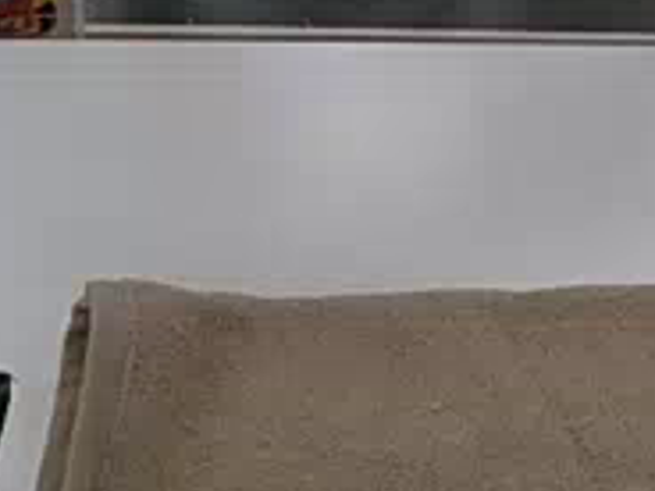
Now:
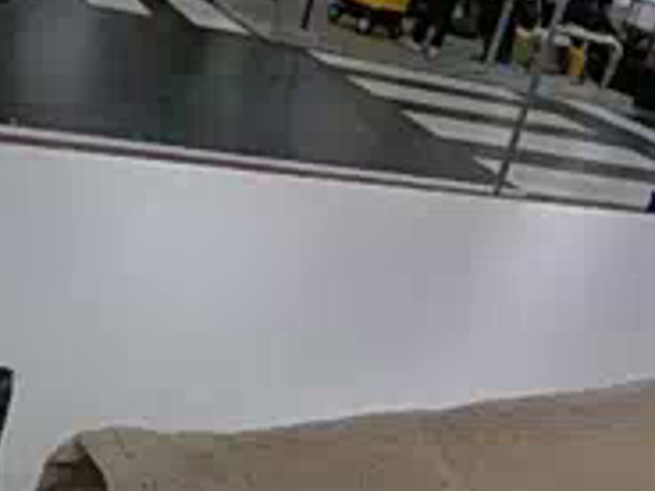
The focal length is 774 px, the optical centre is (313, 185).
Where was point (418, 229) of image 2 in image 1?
[632, 87]
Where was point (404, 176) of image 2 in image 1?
[587, 34]
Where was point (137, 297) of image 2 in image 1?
[363, 176]
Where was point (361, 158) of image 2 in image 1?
[539, 19]
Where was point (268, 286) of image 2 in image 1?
[487, 157]
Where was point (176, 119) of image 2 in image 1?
[344, 0]
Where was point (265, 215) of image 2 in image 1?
[471, 87]
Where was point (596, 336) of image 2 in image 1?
out of view
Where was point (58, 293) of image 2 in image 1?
[292, 178]
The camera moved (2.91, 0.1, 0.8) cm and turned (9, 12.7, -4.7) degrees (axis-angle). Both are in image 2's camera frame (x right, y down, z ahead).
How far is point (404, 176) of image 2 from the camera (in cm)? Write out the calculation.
Same point in image 1: (587, 34)
Lens distortion: small
With the camera's turn undone = (587, 34) rotated by (-9, -12.7, 4.7) degrees = (408, 177)
Parallax in x = 408 − 404 = 4 px, too small to triangulate
Depth ≈ 395.8 cm
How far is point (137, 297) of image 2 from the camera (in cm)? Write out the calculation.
Same point in image 1: (363, 176)
Lens distortion: small
With the camera's turn undone = (363, 176) rotated by (-9, -12.7, 4.7) degrees = (185, 296)
Parallax in x = 185 − 137 = 48 px
Pixels from centre = 185 − 313 = -128 px
Depth = (focal length × move right − pixels from centre × move ahead) ÷ parallax = (774 × 2.91 − (-128) × 0.8) ÷ 48 = (2252.34 − (-102.4)) ÷ 48 = 2354.74 ÷ 48 = 49.1 cm
